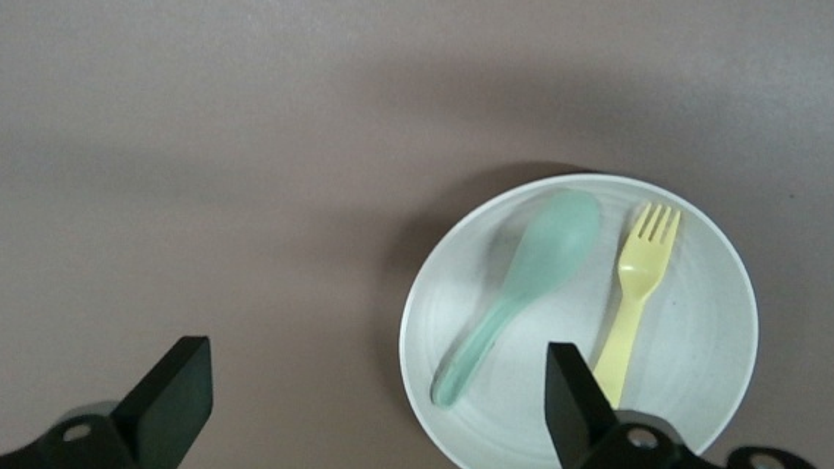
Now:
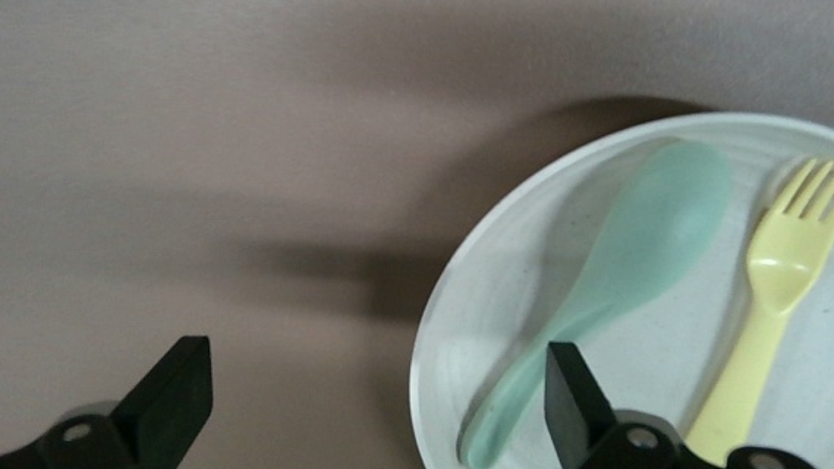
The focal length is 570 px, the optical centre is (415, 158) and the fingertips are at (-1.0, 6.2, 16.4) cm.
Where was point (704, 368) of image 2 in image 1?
[595, 341]
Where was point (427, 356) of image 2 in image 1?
[411, 327]
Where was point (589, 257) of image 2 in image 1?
[513, 260]
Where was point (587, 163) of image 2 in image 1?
[511, 201]
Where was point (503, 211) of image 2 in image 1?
[460, 229]
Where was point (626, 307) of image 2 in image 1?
[537, 292]
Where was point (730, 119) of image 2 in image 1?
[601, 178]
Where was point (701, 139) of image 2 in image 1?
[583, 189]
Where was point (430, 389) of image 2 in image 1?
[413, 350]
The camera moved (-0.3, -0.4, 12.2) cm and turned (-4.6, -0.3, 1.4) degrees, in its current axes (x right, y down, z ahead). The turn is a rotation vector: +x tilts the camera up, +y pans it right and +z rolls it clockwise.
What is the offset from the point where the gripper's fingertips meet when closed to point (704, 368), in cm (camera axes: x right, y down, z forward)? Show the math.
Same point in image 1: (595, 341)
Lens distortion: small
With the camera's turn undone = (595, 341) rotated by (4.6, 0.3, -1.4) degrees = (598, 288)
Parallax in x = 598 − 704 = -106 px
Pixels from centre = 598 − 415 = 183 px
Depth = (focal length × move right − pixels from centre × move ahead) ÷ parallax = (570 × (-0.3) − 183 × 12.2) ÷ (-106) = (-171 − 2232.6) ÷ (-106) = -2403.6 ÷ (-106) = 22.7 cm
Right of the camera ≈ 11.7 cm
Down from the camera ≈ 8.4 cm
From the fingertips = (right, down, depth) − fingertips = (11.7, 8.4, 22.7) − (-1.0, 6.2, 16.4) = (12.7, 2.2, 6.3) cm
Is that point where the fingertips would close? no
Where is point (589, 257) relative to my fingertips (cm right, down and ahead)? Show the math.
Same point in image 1: (513, 260)
Lens distortion: small
With the camera's turn undone = (513, 260) rotated by (4.6, 0.3, -1.4) degrees = (517, 211)
Parallax in x = 517 − 589 = -72 px
Pixels from centre = 517 − 415 = 102 px
Depth = (focal length × move right − pixels from centre × move ahead) ÷ parallax = (570 × (-0.3) − 102 × 12.2) ÷ (-72) = (-171 − 1244.4) ÷ (-72) = -1415.4 ÷ (-72) = 19.7 cm
Right of the camera = (x − centre x) × depth ÷ focal length = (589 − 415) × 19.7 ÷ 570 = 6.0 cm
Down from the camera = (y − centre y) × depth ÷ focal length = (257 − 158) × 19.7 ÷ 570 = 3.4 cm
From the fingertips = (right, down, depth) − fingertips = (6.0, 3.4, 19.7) − (-1.0, 6.2, 16.4) = (7.0, -2.8, 3.3) cm
Is that point where the fingertips would close? no
